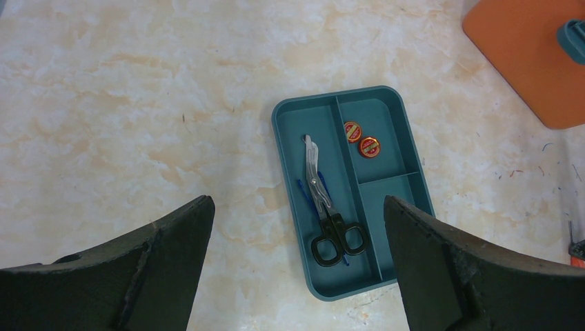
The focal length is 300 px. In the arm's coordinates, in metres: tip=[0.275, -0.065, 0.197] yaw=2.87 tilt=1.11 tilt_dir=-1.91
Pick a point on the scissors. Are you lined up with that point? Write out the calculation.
Scissors: at (334, 227)
Going straight down, the gripper lands at: (273, 222)
Error right in the picture ≈ 0.065 m
Error up in the picture ≈ -0.005 m
Picture right, in the arm's axes = (cos(yaw), sin(yaw)) = (cos(2.87), sin(2.87)) = (-0.963, 0.268)
Picture up, in the arm's axes = (-sin(yaw), cos(yaw)) = (-0.268, -0.963)
Move = error right × picture right + error up × picture up = 0.065 × (-0.963, 0.268) + (-0.005) × (-0.268, -0.963) = (-0.061, 0.022) m
Target = tip + move = (0.275, -0.065) + (-0.061, 0.022) = (0.214, -0.043) m
Distance to move = √((-0.061)² + 0.022²) = 0.065 m
Lined up (within 0.02 m)? 0.065 ≥ 0.02, so no
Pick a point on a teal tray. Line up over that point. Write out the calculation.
Teal tray: at (362, 179)
Going straight down, the gripper lands at: (273, 222)
Error right in the picture ≈ 0.103 m
Error up in the picture ≈ 0.051 m
Picture right, in the arm's axes = (cos(yaw), sin(yaw)) = (cos(2.87), sin(2.87)) = (-0.963, 0.268)
Picture up, in the arm's axes = (-sin(yaw), cos(yaw)) = (-0.268, -0.963)
Move = error right × picture right + error up × picture up = 0.103 × (-0.963, 0.268) + 0.051 × (-0.268, -0.963) = (-0.113, -0.022) m
Target = tip + move = (0.275, -0.065) + (-0.113, -0.022) = (0.162, -0.087) m
Distance to move = √((-0.113)² + (-0.022)²) = 0.115 m
Already lined up (within 0.02 m)? 0.115 ≥ 0.02, so no
